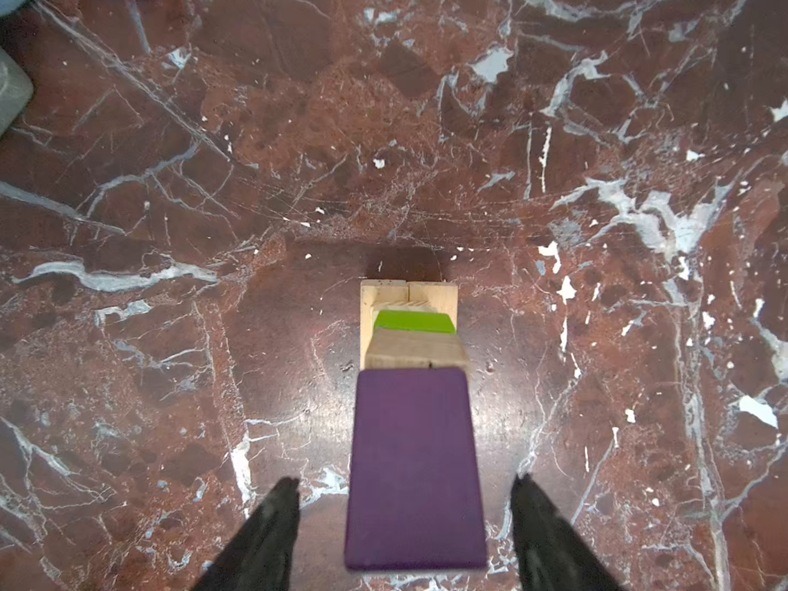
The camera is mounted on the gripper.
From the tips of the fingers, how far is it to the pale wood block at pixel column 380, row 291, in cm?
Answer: 10.5 cm
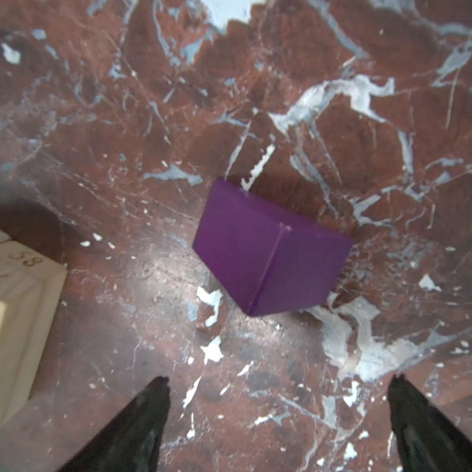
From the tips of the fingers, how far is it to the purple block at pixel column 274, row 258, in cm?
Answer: 4.9 cm
